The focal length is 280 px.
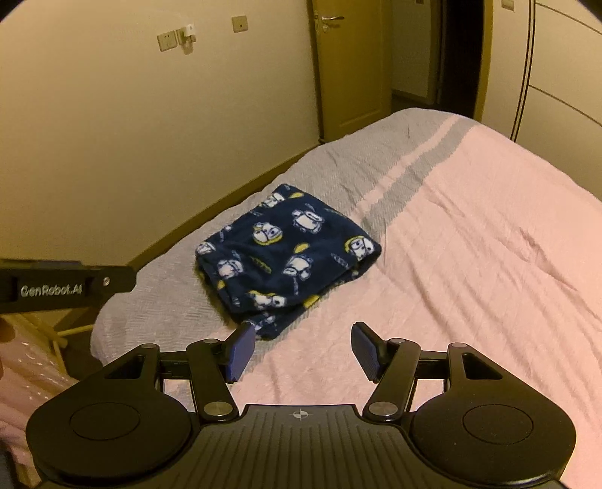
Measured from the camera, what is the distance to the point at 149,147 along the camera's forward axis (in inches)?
45.38

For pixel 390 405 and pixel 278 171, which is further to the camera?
pixel 278 171

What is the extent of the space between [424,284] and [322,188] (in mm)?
356

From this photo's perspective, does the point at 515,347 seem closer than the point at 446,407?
No

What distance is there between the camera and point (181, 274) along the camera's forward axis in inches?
21.14

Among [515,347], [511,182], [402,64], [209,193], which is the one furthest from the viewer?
[402,64]

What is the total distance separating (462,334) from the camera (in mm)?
415

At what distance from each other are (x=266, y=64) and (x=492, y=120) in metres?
1.632

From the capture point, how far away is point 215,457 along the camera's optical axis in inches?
1.59

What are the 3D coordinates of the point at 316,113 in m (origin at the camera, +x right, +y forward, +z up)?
(0.155, 1.733, 0.997)

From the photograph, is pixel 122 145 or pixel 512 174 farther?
pixel 122 145

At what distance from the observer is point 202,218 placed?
1659 millimetres

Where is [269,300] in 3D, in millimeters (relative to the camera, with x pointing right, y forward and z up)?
(-38, 417, -67)

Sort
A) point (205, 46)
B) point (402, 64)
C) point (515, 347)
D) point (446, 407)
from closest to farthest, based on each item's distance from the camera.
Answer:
point (446, 407)
point (515, 347)
point (205, 46)
point (402, 64)

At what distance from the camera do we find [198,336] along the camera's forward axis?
443mm

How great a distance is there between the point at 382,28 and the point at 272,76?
100.9 cm

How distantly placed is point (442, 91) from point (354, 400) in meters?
3.403

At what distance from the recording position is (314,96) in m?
1.634

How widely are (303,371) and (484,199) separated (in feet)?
2.102

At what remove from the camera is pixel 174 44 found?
35.59 inches

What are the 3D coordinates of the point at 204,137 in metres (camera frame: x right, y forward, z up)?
(-0.479, 1.337, 0.639)

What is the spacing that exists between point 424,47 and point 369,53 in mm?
1252

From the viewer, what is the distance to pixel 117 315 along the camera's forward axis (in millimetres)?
477
